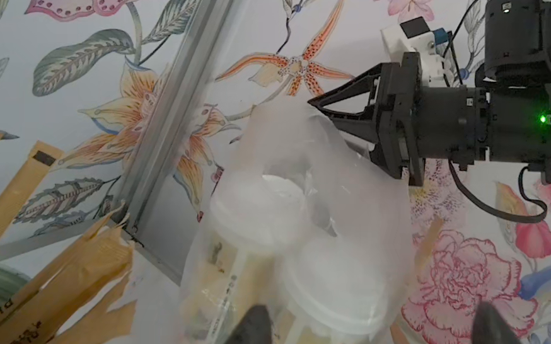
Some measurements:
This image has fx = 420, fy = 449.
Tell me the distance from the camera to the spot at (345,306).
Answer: 327 mm
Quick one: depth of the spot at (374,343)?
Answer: 354 mm
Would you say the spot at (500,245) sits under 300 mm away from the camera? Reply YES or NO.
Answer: NO
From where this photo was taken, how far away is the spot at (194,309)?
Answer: 416 mm
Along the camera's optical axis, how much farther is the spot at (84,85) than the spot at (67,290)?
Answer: 276 mm
